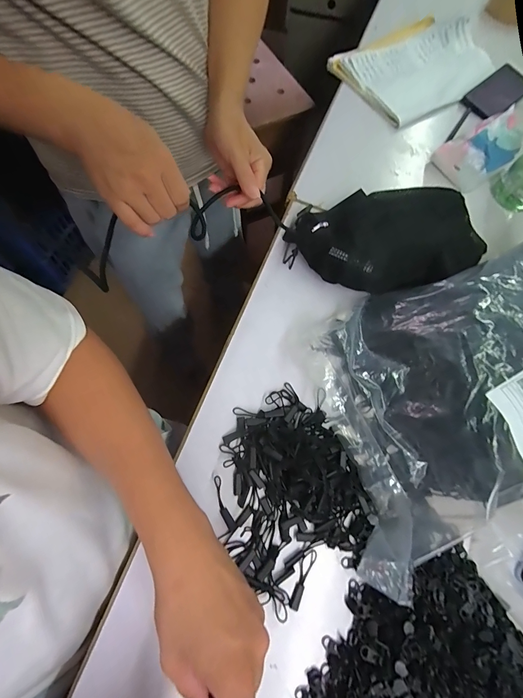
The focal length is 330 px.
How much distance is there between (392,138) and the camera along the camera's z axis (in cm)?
60.2

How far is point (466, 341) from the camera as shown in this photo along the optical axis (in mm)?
347

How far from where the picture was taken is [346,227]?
1.435ft

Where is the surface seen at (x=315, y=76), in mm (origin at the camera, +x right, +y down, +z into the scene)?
(286, -1436, 1721)

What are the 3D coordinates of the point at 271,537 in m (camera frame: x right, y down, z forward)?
(0.011, 0.204, 0.355)

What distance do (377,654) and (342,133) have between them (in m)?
0.762

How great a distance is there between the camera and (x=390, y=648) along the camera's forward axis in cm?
31.6

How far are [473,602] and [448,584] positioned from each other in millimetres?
28

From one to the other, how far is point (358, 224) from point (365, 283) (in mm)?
78

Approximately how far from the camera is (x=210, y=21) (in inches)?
15.54

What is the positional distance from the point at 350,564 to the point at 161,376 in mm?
1048

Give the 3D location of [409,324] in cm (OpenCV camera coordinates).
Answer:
(17.5, -3.0, 38.6)

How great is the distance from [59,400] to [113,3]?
384 millimetres

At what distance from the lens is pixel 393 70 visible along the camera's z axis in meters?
0.659

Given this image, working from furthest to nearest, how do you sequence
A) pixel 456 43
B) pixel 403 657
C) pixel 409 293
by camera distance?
1. pixel 456 43
2. pixel 409 293
3. pixel 403 657

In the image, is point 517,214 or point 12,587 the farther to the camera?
point 517,214

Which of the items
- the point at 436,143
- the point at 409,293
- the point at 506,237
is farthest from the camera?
the point at 436,143

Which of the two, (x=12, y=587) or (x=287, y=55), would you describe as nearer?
(x=12, y=587)

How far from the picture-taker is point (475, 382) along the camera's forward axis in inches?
12.63

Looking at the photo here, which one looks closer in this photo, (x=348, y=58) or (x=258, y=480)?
(x=258, y=480)

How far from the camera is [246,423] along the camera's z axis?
1.267ft

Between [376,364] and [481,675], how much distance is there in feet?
1.038

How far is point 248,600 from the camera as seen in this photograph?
23.9 cm
